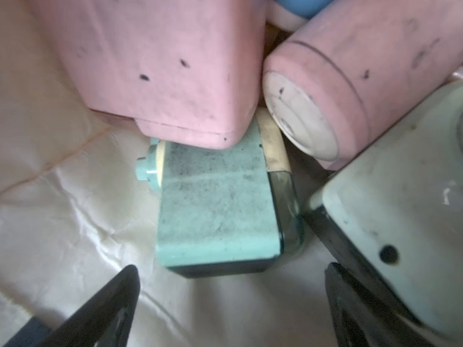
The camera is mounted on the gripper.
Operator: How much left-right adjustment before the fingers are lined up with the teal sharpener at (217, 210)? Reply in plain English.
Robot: That's 0.006 metres left.
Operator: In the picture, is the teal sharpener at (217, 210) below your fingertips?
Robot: No.
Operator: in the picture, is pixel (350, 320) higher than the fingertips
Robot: No.
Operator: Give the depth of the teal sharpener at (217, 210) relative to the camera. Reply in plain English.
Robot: It's roughly 0.085 metres from the lens.
